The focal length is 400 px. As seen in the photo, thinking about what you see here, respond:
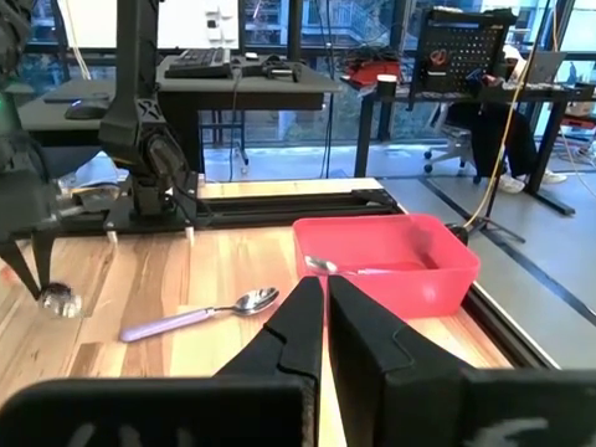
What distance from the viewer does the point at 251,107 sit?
3.104 feet

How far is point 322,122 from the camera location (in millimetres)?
3437

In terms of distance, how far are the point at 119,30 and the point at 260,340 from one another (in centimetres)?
53.4

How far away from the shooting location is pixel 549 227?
254.8 centimetres

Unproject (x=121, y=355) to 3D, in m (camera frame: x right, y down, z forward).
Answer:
(-0.167, 0.124, 0.372)

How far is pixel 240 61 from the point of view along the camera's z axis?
1297 millimetres

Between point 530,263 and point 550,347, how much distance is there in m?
0.657

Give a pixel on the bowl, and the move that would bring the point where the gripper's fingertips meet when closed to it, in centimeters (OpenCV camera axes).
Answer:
(60,298), offset (-26.7, 6.3, 32.0)

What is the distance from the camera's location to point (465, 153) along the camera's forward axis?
3.262m

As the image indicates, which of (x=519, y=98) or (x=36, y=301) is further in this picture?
(x=519, y=98)

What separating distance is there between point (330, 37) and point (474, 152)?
142.7 cm

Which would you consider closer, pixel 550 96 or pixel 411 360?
pixel 411 360

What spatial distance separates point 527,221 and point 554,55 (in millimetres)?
1043

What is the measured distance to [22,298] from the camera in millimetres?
437

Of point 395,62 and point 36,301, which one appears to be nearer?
point 36,301

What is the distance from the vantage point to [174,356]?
37.5 cm

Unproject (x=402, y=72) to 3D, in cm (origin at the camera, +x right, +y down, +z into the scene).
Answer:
(63.0, -90.8, 243.6)

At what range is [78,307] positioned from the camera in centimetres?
42.8
